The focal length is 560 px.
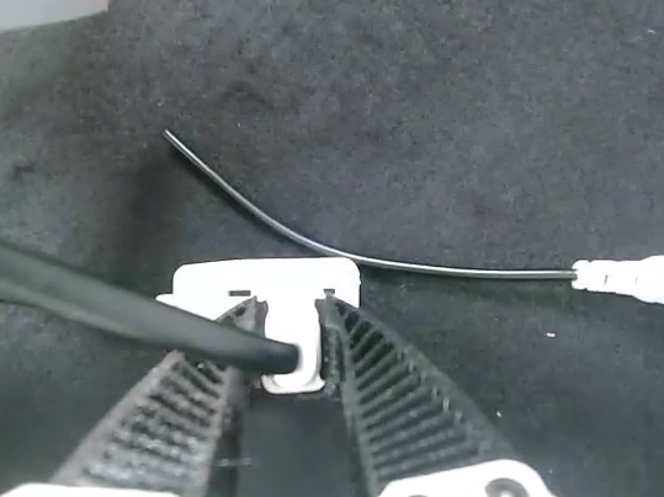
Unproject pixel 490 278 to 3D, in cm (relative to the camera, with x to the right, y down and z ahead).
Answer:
(4.5, 0.9, 16.0)

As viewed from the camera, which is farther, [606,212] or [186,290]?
[606,212]

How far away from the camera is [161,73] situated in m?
0.177

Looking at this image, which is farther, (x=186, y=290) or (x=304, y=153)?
(x=304, y=153)

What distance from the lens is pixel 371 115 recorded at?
0.170m

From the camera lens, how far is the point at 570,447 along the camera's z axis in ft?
0.498

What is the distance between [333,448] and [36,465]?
0.278ft

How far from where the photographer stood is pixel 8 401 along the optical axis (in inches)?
6.45

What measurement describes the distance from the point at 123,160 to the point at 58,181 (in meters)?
0.021

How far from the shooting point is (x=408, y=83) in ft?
0.562

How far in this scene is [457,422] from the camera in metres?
0.091

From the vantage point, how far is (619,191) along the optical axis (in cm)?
16.2

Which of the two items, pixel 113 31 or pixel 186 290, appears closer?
pixel 186 290

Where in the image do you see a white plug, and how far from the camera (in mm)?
(223,282), 137 mm

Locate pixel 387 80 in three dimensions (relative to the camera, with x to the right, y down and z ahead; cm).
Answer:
(1.7, -5.2, 17.2)

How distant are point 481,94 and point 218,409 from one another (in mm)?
123

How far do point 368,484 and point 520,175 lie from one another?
0.365 feet

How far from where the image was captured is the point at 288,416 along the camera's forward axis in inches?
6.21
